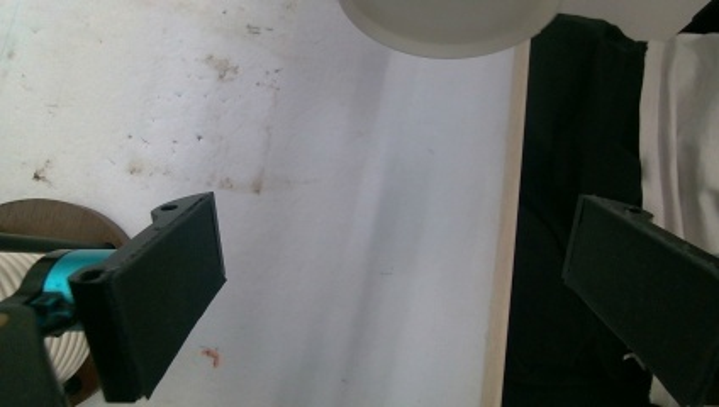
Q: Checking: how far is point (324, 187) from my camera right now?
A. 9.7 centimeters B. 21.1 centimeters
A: B
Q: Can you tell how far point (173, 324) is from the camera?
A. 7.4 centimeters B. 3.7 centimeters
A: A
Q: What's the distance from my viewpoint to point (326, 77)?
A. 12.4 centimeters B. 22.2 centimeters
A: B
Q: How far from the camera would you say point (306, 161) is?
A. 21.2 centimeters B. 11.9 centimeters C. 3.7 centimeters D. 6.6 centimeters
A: A
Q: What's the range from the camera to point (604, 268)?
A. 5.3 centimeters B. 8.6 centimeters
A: B
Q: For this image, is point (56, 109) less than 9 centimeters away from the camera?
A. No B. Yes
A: A
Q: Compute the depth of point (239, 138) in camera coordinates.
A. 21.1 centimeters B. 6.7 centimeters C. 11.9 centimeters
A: A
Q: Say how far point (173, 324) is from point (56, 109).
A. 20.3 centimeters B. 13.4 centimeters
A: A
